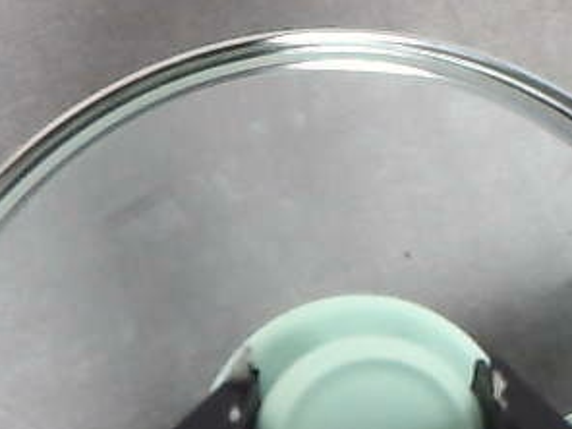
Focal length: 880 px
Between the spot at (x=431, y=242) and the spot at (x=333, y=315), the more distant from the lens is the spot at (x=431, y=242).
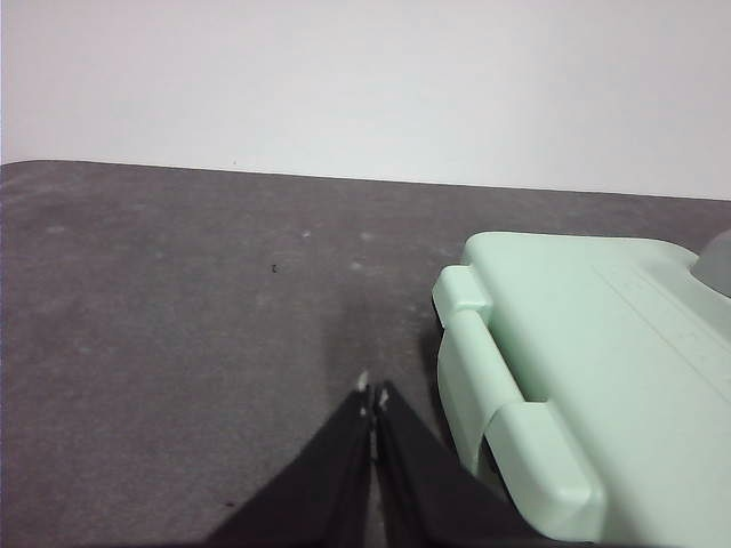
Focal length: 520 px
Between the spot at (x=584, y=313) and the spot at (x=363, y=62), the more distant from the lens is the spot at (x=363, y=62).
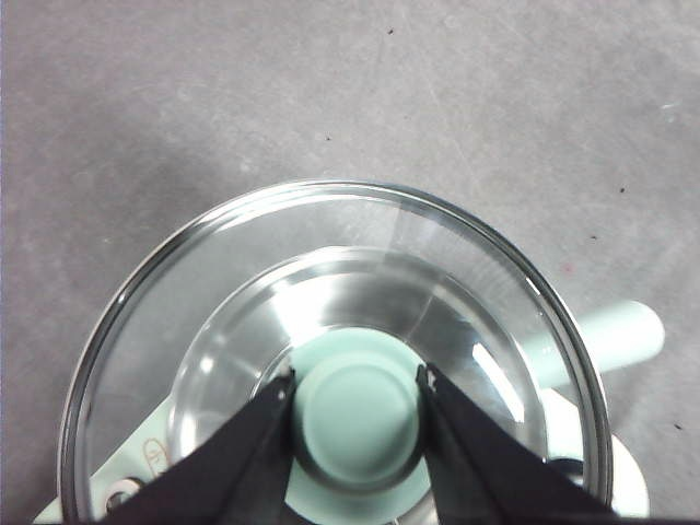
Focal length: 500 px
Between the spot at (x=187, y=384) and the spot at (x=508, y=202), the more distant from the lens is the spot at (x=508, y=202).
